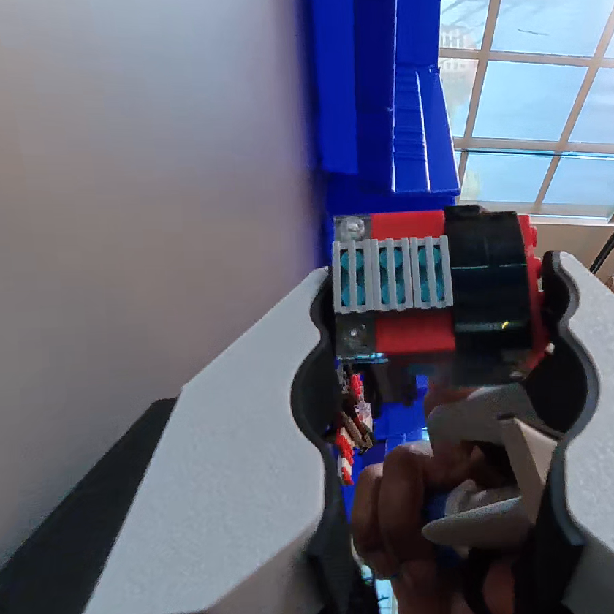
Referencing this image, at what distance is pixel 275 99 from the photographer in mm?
269

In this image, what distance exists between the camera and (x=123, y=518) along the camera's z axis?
79 mm

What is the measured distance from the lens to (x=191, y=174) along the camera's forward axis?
0.518ft

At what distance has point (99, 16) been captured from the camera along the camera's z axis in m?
0.112

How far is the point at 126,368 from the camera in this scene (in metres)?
0.123

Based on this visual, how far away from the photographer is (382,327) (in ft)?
0.397

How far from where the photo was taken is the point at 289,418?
90 millimetres

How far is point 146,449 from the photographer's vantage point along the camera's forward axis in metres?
0.089

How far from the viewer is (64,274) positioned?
0.101 m
